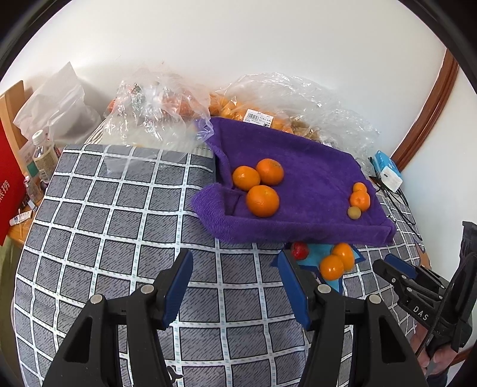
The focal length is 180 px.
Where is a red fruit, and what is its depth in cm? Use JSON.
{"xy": [300, 250], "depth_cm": 19.6}
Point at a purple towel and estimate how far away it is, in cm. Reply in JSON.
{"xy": [315, 190], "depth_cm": 29.1}
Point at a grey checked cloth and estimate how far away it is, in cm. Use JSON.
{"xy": [105, 233], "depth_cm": 15.9}
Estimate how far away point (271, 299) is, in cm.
16.8
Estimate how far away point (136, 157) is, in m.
0.221
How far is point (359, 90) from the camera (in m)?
0.360
